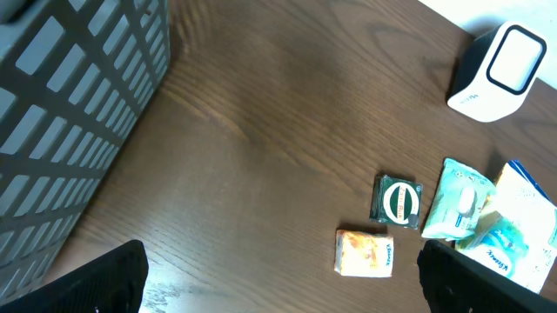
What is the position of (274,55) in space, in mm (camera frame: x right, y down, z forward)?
(-8, -144, 398)

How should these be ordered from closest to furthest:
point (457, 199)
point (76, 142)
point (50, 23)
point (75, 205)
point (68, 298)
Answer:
point (68, 298) < point (50, 23) < point (76, 142) < point (75, 205) < point (457, 199)

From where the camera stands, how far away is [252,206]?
14.27 inches

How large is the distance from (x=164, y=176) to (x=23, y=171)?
0.585ft

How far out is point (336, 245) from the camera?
0.376m

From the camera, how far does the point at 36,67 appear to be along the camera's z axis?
0.139m

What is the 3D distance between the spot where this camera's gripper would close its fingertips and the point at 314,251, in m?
0.295

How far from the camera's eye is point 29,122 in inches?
5.95

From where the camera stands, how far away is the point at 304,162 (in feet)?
1.266

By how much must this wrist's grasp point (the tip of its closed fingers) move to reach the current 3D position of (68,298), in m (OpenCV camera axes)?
(-0.049, 0.000, -0.029)

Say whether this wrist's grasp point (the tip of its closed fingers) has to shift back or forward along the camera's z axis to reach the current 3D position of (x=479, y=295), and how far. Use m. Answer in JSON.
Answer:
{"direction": "back", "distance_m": 0.031}

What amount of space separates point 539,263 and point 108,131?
555 millimetres

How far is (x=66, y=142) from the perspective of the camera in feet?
0.648

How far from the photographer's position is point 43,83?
0.147m

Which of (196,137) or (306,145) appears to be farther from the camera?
(306,145)

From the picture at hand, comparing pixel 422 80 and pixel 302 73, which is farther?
pixel 422 80

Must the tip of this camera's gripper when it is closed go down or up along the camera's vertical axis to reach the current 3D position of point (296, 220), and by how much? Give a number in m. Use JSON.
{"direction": "down", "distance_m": 0.049}

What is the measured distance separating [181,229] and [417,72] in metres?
0.418

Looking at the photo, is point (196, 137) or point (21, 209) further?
point (196, 137)

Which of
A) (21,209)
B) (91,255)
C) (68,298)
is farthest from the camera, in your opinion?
(91,255)

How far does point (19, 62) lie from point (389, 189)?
1.242ft

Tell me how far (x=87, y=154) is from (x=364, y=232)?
0.336 meters

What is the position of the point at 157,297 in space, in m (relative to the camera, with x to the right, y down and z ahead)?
(-0.142, 0.163, 0.325)

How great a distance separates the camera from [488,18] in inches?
17.58

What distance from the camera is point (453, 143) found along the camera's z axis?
1.459 ft

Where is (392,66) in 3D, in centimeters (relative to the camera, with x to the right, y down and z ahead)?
(17.4, -14.2, 43.9)

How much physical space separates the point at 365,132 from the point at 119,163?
0.327m
